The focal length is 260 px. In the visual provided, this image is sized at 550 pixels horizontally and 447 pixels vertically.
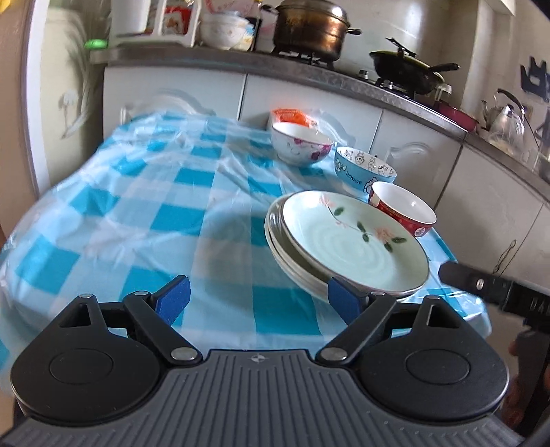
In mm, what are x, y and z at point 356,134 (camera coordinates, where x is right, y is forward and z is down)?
(250, 648, -238)

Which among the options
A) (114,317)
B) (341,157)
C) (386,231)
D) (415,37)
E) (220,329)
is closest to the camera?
(114,317)

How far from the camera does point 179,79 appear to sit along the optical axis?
50.8cm

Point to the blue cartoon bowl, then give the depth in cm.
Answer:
[364, 170], 38.1 cm

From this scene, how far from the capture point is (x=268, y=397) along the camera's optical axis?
4.5 cm

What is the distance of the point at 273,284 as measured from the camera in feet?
0.728

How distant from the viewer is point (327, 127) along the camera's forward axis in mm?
628

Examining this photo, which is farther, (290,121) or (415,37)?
(415,37)

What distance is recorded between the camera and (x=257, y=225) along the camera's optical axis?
11.27 inches

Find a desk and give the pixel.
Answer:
[144,220]

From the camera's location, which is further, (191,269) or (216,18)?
(216,18)

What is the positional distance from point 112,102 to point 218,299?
1.798 ft

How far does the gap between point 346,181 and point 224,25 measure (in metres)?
0.464

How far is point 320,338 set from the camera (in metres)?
0.182

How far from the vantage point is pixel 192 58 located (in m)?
0.469

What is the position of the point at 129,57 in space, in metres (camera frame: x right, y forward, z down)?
(-0.298, 0.401, -0.351)

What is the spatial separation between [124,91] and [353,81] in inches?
21.98

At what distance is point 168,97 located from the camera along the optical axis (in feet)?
1.730

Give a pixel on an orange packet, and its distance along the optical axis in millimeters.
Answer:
(292,116), 575 millimeters

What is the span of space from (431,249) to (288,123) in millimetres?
376
